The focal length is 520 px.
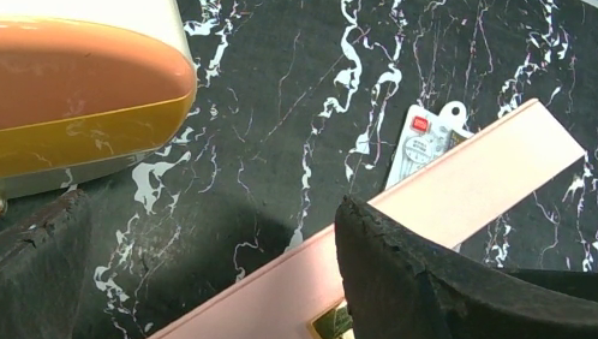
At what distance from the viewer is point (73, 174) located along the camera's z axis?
1.006 feet

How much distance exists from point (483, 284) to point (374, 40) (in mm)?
427

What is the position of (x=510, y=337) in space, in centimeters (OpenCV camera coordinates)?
(2.5, 2.0, 6.7)

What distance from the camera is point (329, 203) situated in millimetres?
439

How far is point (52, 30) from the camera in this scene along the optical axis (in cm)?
15.0

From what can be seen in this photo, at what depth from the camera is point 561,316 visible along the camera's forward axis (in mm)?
70

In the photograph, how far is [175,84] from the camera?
21.3 cm

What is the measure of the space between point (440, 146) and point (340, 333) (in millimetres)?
357

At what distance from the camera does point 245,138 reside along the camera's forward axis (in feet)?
1.389

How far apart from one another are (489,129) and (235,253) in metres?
0.244

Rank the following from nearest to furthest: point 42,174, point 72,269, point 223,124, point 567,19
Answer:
point 72,269
point 42,174
point 223,124
point 567,19

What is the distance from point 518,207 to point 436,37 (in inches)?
6.87

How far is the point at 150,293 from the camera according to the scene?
1.216ft

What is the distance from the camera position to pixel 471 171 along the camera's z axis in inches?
7.55

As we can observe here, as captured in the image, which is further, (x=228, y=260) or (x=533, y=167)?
(x=228, y=260)

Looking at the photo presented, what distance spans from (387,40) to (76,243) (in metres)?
0.417

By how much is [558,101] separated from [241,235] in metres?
0.358

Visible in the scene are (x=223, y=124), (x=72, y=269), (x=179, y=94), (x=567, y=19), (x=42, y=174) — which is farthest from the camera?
(x=567, y=19)

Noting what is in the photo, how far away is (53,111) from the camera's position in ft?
0.643

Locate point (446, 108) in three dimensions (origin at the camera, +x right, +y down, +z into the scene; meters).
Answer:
(0.132, -0.056, 0.497)

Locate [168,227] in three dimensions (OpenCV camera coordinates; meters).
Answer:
(-0.099, 0.044, 0.385)

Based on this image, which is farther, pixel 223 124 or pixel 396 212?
pixel 223 124

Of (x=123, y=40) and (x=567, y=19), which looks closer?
(x=123, y=40)
